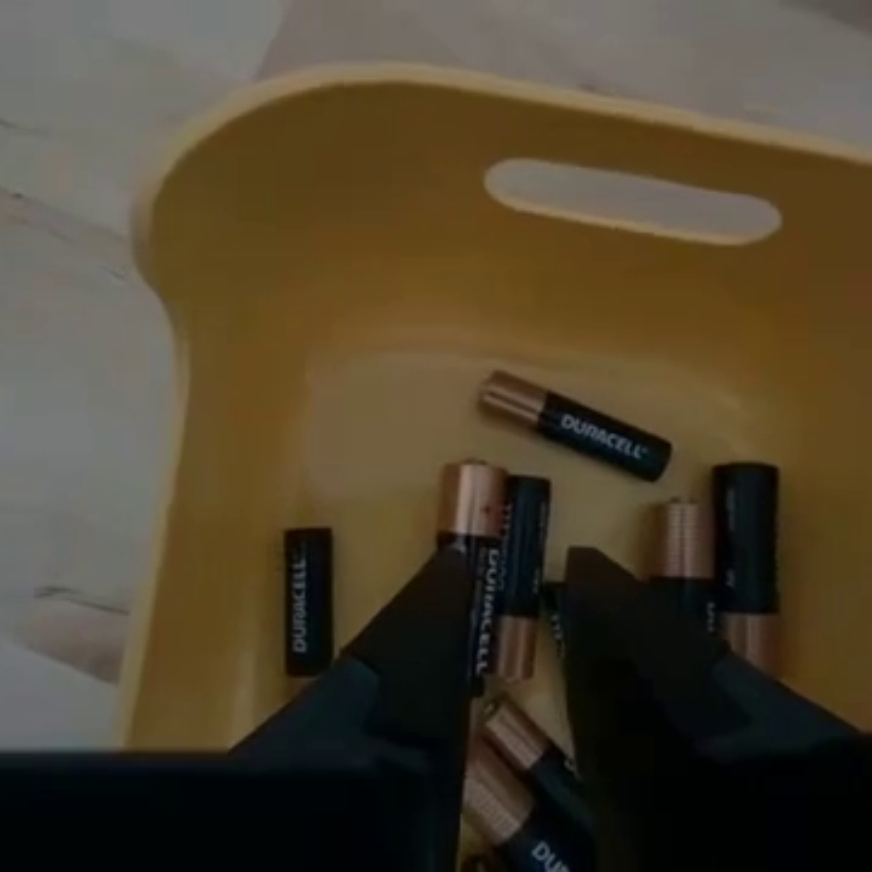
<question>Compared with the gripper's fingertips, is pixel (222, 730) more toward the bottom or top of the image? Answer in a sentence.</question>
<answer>Pixel (222, 730) is nearer the bottom of the image than the gripper's fingertips.</answer>
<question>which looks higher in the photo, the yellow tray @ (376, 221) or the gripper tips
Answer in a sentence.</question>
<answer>In the photo, the yellow tray @ (376, 221) appears higher than the gripper tips.</answer>
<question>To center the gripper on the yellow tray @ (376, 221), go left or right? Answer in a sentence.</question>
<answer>With the gripper as reference, the yellow tray @ (376, 221) sits to the left.</answer>
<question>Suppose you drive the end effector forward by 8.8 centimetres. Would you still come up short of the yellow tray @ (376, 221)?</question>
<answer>No.</answer>
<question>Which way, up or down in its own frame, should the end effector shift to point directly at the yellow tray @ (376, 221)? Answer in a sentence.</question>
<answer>To aim directly at the yellow tray @ (376, 221), the end effector must shift, in its own frame, up.</answer>
